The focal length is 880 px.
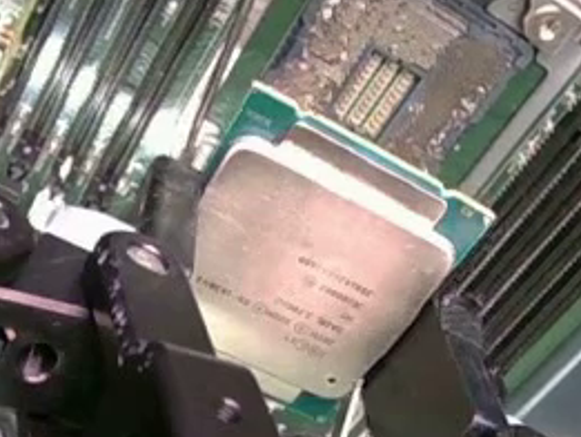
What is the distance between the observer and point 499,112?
0.731ft

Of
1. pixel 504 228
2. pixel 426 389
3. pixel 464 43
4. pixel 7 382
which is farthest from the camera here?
pixel 504 228

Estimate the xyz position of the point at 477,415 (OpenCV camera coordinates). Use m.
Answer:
(0.027, 0.029, 0.128)

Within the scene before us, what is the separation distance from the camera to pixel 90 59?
8.35 inches

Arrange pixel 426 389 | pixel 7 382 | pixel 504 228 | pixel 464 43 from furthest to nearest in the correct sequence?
pixel 504 228, pixel 464 43, pixel 426 389, pixel 7 382

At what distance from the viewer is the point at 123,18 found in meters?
0.21

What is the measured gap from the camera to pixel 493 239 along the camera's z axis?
24.0 centimetres

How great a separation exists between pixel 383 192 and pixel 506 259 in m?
0.11

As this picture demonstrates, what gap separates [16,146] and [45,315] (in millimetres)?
125

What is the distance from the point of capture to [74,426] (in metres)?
0.11

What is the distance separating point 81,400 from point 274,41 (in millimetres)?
125

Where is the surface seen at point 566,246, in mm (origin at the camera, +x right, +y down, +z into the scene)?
(74, 8, 241)

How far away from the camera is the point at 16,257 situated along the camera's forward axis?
0.10 metres

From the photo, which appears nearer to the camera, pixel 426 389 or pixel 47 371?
pixel 47 371

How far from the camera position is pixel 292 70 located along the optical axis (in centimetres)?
21.5

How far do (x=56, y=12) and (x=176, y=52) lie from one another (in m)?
0.03

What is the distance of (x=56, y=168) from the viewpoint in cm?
22.1

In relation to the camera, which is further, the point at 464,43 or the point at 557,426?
the point at 557,426

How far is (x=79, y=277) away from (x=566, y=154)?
151 millimetres

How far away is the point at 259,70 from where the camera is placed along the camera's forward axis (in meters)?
0.21

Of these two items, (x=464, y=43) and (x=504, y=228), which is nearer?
(x=464, y=43)

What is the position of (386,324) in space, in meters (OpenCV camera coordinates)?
(0.016, 0.018, 0.152)

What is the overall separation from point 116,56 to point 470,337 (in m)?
0.11
